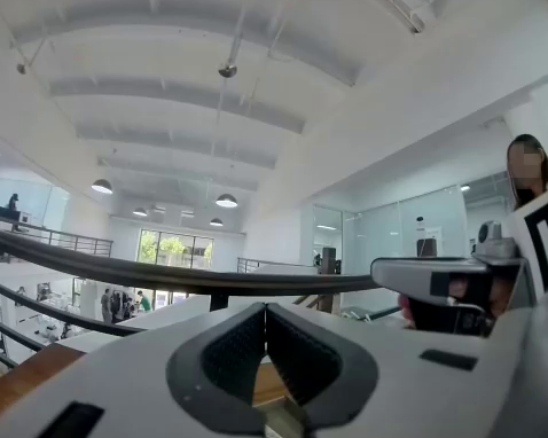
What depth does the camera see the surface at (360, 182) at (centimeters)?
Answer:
255.2 cm.
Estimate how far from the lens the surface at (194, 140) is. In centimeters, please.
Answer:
387.6 cm.
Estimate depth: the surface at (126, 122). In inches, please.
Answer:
114.0 in.
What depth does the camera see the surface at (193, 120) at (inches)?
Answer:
126.0 in.
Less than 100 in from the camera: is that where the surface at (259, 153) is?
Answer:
No.
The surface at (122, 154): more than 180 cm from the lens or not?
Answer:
Yes.
